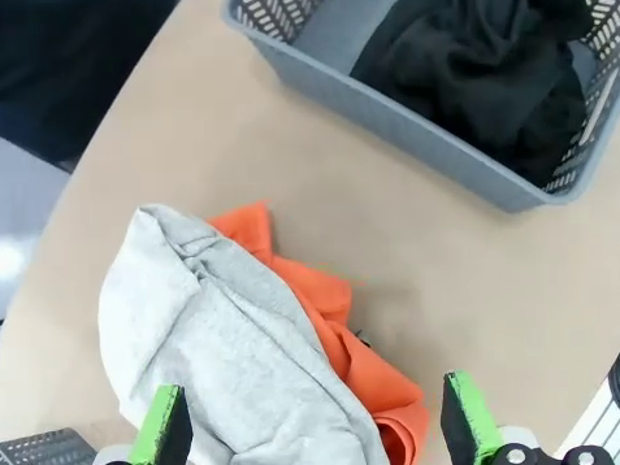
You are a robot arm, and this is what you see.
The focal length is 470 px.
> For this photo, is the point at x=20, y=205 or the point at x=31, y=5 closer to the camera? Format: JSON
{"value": "point at x=31, y=5"}
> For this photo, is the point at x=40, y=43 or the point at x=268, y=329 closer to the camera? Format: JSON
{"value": "point at x=268, y=329"}
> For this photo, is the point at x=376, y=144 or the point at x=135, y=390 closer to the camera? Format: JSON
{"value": "point at x=135, y=390"}
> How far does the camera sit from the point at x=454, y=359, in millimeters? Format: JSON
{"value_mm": 401}
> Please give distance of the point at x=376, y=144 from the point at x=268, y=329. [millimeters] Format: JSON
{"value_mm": 202}
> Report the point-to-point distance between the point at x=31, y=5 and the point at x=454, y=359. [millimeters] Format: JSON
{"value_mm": 565}
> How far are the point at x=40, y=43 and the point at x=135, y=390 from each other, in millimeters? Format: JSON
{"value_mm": 400}
